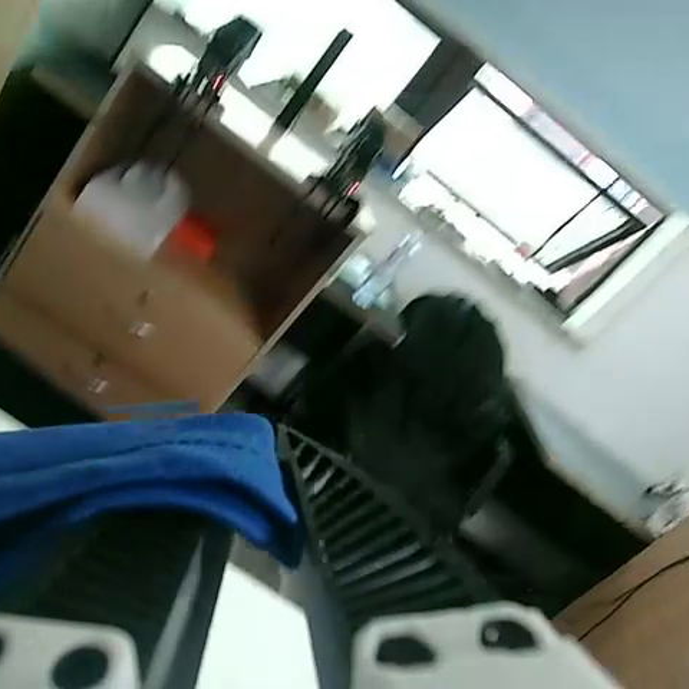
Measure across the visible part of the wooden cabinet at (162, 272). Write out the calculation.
Actual size ≈ 67.1 cm
Endpoints: (50, 187), (266, 351)
Size in the image = √((266 - 50)² + (351 - 187)²) = 271 px
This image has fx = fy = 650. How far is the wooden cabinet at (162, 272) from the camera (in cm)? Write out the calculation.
Depth = focal length × actual size / size in the image = 650 × 67.1 / 271 = 160.9 cm
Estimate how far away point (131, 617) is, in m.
0.081
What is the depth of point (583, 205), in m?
2.434
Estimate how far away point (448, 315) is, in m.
1.925
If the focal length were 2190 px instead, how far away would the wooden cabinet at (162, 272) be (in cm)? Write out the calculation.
Depth = focal length × actual size / size in the image = 2190 × 67.1 / 271 = 542.2 cm
